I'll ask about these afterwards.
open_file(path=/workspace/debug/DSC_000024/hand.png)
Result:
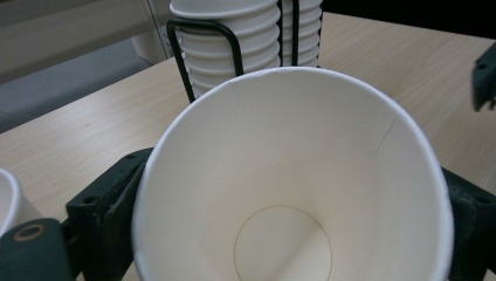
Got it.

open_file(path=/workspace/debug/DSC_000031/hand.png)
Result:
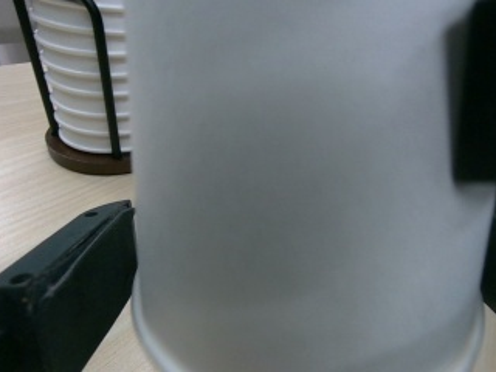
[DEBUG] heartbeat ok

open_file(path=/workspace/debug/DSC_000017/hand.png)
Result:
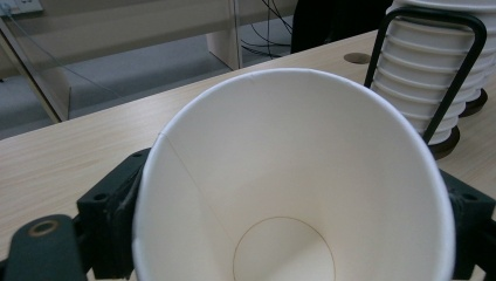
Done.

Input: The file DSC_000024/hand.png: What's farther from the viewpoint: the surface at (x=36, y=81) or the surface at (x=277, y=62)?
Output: the surface at (x=36, y=81)
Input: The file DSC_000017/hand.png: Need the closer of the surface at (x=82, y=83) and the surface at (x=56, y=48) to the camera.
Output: the surface at (x=56, y=48)
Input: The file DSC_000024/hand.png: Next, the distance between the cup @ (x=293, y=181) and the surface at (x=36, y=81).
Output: 222.6 cm
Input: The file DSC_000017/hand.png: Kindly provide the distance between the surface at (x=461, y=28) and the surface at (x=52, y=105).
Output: 159.3 cm
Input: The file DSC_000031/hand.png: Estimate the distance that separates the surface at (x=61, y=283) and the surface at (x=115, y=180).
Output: 21.0 cm
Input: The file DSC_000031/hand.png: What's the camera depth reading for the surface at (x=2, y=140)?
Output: 29.0 cm
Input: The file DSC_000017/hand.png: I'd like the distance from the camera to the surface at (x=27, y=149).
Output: 28.4 cm
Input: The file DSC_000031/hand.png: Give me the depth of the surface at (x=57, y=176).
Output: 26.1 cm
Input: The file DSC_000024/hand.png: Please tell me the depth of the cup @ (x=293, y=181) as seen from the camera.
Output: 12.0 cm
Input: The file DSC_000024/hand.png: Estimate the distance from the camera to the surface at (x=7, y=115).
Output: 147.1 cm
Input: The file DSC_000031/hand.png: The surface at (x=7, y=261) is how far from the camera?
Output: 19.7 cm
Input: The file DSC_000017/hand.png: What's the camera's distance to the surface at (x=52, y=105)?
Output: 127.9 cm
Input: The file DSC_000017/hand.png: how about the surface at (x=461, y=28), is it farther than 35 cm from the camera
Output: no
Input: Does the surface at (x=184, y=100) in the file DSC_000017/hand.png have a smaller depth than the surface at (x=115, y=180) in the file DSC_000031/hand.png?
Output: no
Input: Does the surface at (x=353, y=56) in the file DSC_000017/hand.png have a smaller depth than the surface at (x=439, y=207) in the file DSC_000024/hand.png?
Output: no
